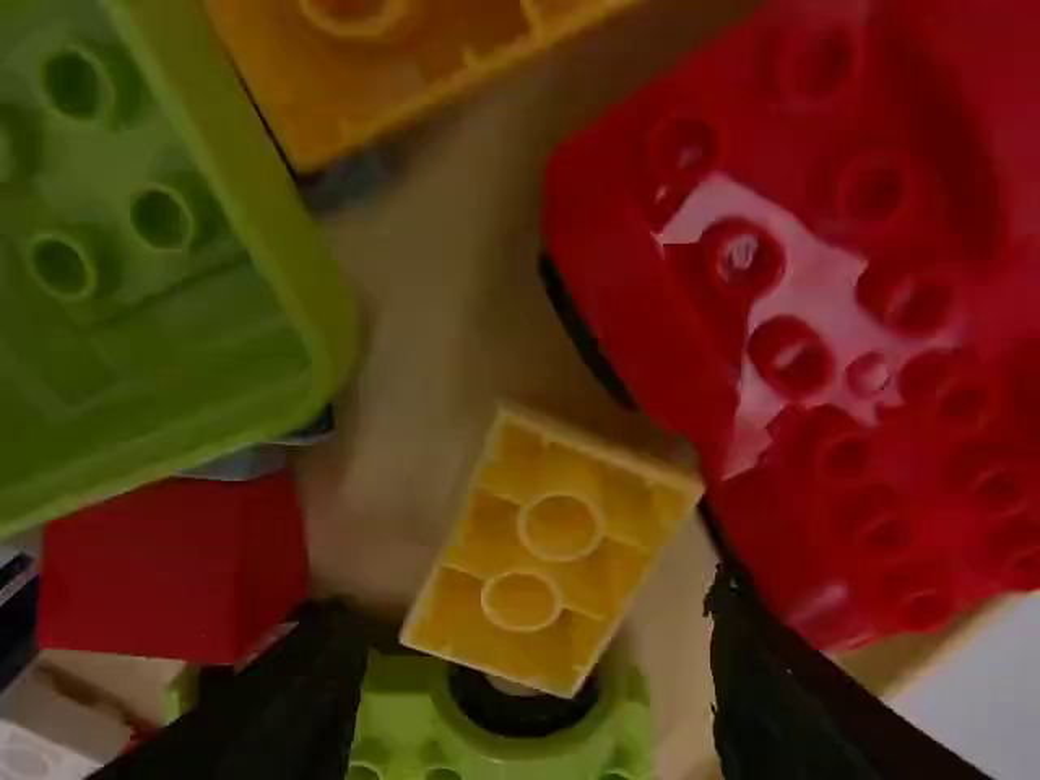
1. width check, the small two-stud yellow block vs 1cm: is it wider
Yep.
